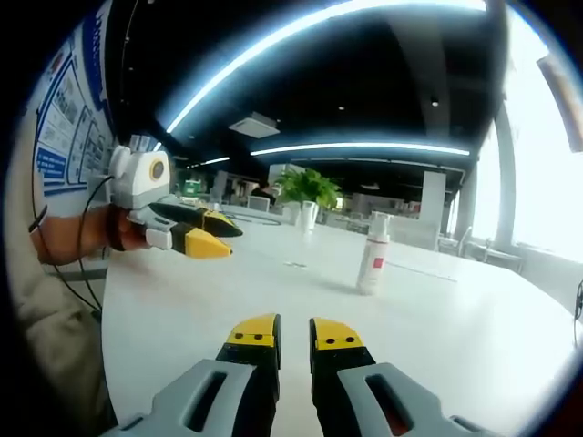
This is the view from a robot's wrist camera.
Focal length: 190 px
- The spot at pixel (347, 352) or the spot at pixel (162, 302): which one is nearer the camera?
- That's the spot at pixel (347, 352).
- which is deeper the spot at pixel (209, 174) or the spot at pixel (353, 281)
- The spot at pixel (209, 174), it's more distant.
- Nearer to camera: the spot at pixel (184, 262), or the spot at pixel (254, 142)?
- The nearer one is the spot at pixel (184, 262).
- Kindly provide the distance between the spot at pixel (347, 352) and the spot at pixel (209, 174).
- 583.4 cm or so.
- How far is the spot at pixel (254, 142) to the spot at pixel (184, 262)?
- Around 488.0 cm.
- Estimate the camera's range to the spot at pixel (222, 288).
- Somewhere near 22.3 cm.
